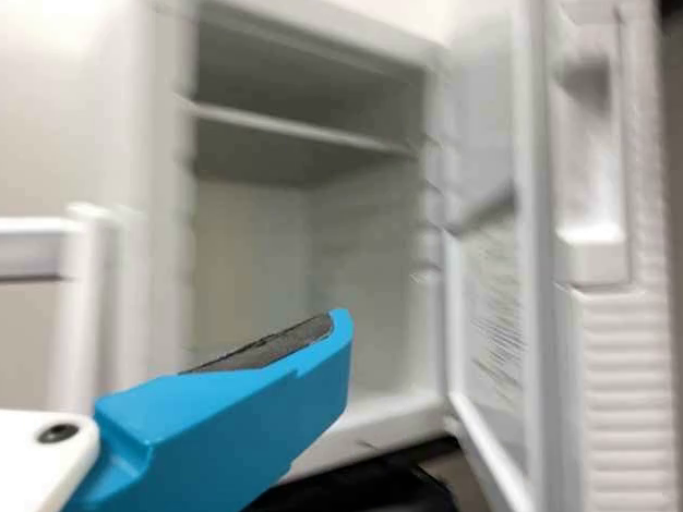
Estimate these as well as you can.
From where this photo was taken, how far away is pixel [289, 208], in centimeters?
73.3cm
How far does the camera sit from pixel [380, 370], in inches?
23.6in
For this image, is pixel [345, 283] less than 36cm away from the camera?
No
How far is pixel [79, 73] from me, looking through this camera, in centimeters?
65.4cm
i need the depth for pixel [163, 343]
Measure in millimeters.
351mm
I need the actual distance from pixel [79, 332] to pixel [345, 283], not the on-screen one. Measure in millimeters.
378mm
